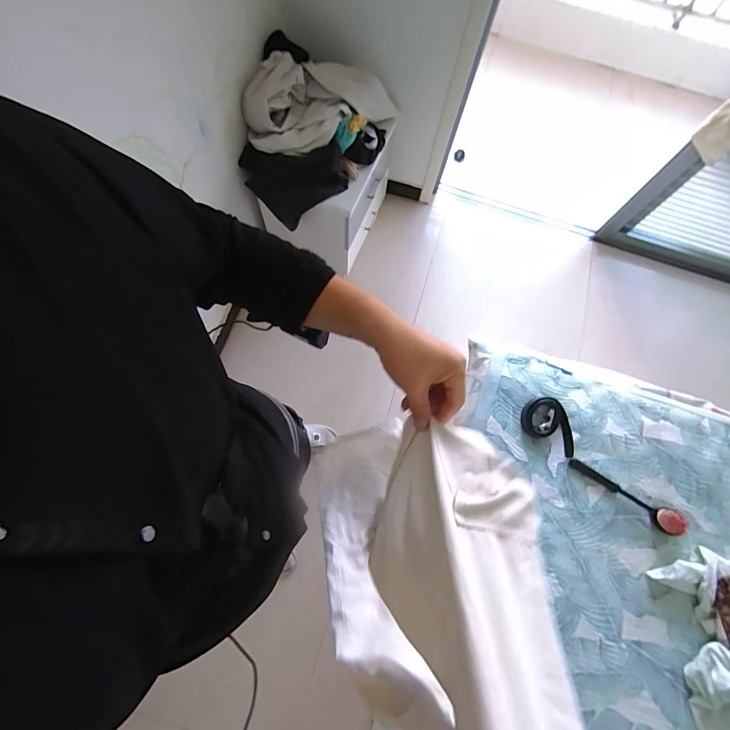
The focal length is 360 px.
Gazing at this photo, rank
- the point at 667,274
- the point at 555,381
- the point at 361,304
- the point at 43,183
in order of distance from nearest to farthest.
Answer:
the point at 43,183
the point at 361,304
the point at 555,381
the point at 667,274

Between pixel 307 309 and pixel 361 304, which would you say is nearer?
pixel 361 304

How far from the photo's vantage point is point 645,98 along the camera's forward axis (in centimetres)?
200.9

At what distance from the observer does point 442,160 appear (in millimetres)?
1775

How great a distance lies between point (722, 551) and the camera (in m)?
1.04

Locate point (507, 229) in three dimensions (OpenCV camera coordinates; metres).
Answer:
(0.765, -0.728, 1.960)

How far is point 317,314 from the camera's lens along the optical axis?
452 millimetres

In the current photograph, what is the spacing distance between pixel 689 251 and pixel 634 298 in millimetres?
298

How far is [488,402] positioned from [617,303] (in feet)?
4.26

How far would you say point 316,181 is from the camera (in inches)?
49.50

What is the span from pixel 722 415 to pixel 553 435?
61.7 cm

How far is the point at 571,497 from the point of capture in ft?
3.49

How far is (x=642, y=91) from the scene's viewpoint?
199.8 centimetres

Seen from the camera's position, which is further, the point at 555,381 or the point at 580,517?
the point at 555,381

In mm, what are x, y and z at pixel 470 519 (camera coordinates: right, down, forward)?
(103, 149, 353)

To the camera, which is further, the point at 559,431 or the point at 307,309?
the point at 559,431

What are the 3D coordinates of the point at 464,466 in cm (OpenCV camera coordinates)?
(10.9, 11.1, 39.8)

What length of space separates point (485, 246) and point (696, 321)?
1106mm

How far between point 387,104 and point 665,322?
1.74 meters

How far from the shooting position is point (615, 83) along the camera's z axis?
6.765ft

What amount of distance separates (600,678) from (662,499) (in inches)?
20.25

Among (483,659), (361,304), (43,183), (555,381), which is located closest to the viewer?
(43,183)

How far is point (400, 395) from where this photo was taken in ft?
4.76
